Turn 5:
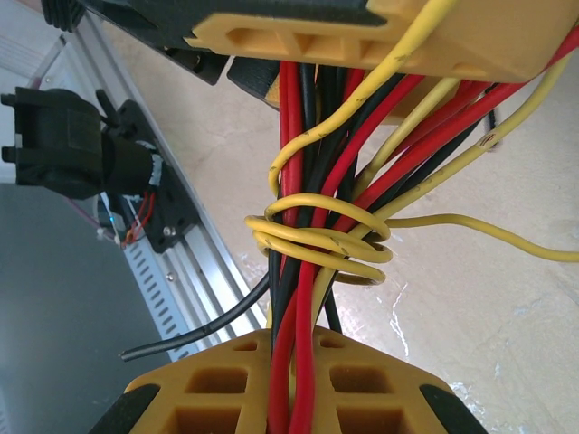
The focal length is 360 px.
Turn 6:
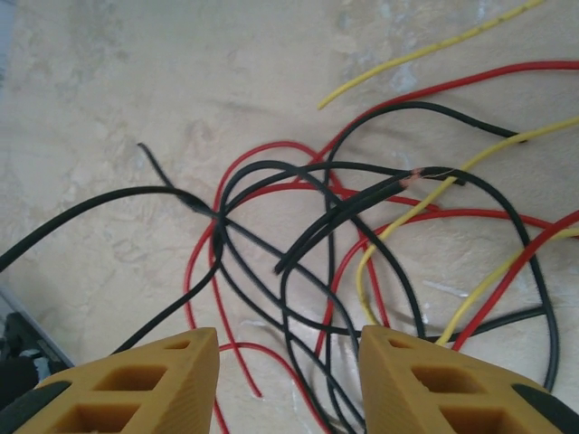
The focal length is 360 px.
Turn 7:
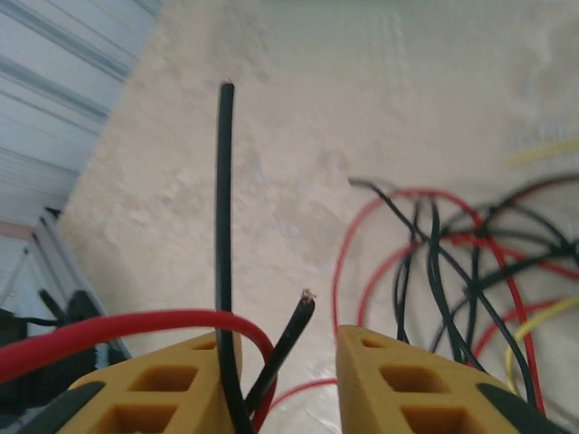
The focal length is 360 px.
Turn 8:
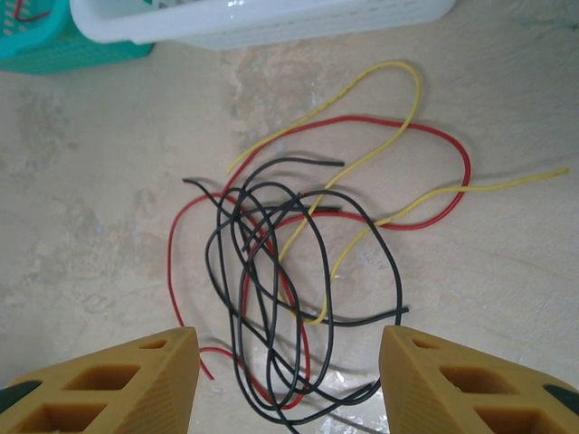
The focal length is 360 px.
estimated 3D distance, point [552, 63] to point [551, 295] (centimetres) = 13
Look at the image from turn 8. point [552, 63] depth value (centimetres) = 20
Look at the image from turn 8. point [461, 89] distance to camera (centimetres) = 22
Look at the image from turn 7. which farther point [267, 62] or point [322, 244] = point [267, 62]
